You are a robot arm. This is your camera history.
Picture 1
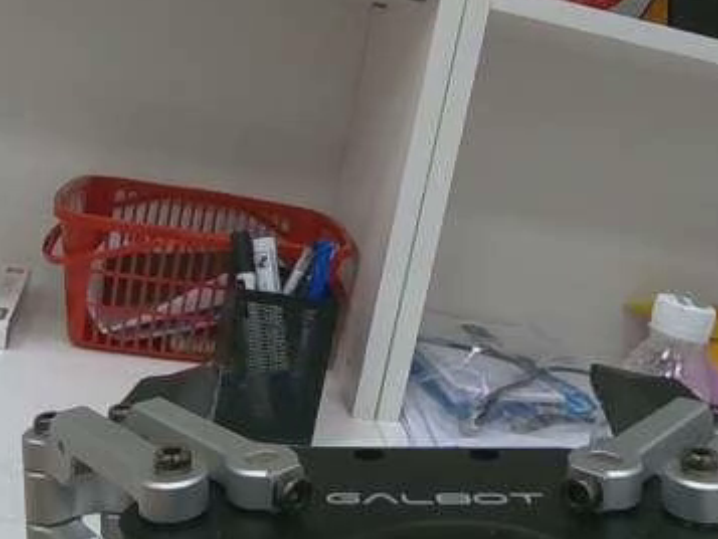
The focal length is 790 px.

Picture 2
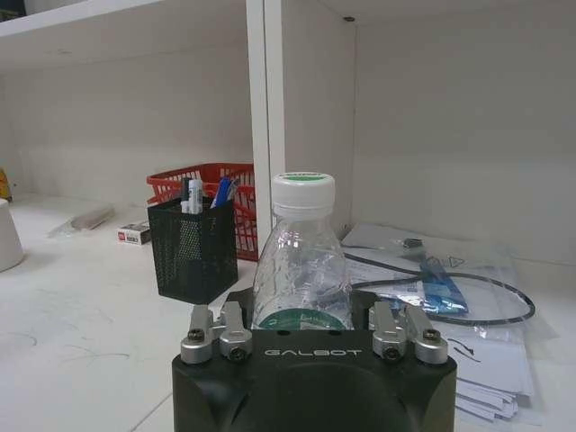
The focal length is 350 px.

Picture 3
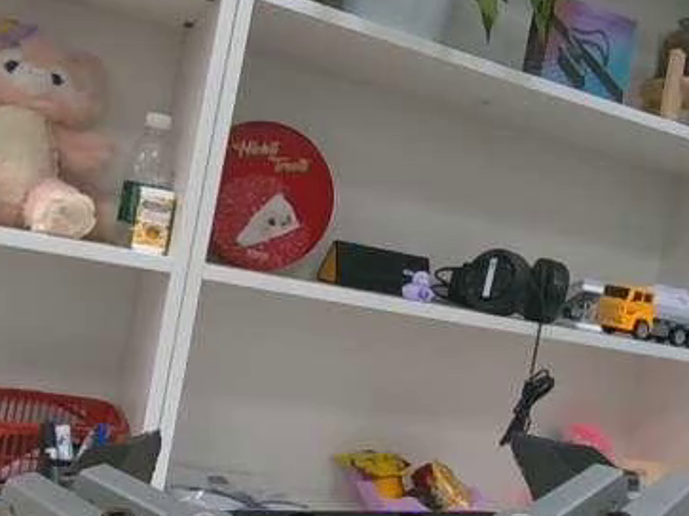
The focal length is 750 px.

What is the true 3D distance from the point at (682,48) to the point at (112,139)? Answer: 96.4 cm.
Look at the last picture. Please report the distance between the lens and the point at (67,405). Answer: 105.6 cm.
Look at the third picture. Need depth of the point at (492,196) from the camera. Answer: 133.9 cm.
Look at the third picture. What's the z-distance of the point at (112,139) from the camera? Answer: 106.8 cm.
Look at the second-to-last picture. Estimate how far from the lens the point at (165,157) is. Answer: 75.5 cm.
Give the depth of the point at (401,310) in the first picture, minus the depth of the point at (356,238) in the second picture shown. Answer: 8.5 cm.
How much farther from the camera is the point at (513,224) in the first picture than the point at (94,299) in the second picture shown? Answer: 45.4 cm.
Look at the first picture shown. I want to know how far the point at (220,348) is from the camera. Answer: 57.3 cm.
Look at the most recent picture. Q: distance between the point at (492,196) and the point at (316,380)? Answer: 45.4 cm.
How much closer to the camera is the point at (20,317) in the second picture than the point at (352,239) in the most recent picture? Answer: 84.8 cm.
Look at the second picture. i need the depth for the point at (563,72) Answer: 42.8 cm.
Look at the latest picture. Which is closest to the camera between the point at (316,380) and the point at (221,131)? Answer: The point at (221,131).
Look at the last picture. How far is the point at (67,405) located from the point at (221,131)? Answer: 47.5 cm.
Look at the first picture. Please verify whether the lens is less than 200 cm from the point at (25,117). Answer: Yes.
